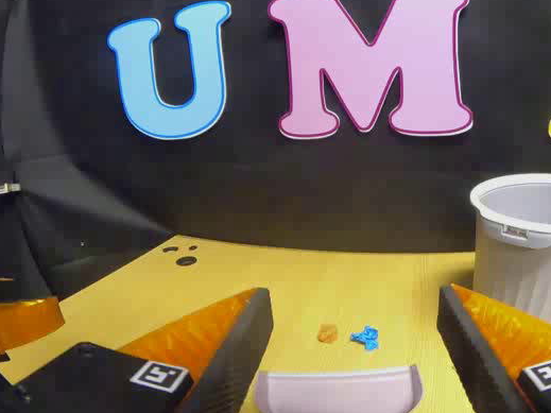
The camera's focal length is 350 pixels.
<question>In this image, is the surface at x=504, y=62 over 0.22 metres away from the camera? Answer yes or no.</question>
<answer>yes</answer>
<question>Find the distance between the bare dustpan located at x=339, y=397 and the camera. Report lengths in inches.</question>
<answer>approx. 15.1 inches</answer>
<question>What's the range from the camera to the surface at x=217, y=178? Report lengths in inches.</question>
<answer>approx. 30.5 inches</answer>
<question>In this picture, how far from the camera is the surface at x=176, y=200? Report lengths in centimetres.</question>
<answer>approx. 85.6 centimetres</answer>
